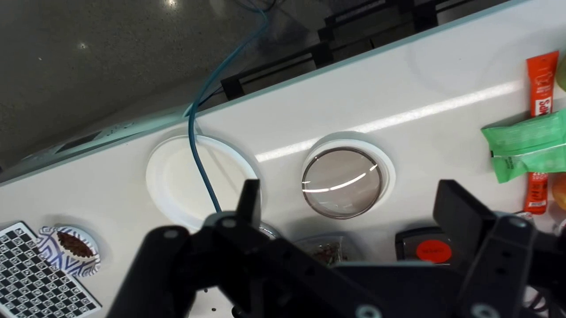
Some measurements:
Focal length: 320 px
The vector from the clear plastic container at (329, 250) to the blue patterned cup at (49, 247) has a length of 65 cm.
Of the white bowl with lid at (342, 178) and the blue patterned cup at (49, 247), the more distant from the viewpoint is the blue patterned cup.
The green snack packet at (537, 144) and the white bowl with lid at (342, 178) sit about 27 cm from each other.
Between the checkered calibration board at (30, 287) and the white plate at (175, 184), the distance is 54 cm.
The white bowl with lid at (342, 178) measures 15 cm across.
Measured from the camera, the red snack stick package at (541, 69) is 42 cm away.
